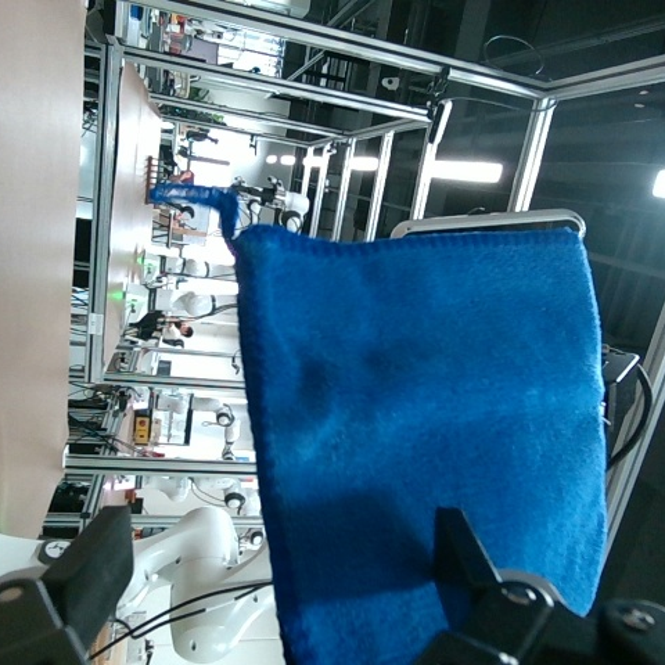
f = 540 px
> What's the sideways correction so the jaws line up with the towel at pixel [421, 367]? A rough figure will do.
4 centimeters right
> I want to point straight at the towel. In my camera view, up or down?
Up
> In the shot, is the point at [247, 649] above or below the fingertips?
Below
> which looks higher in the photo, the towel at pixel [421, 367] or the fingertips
The towel at pixel [421, 367]
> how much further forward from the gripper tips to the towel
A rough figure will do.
Around 1 centimeter
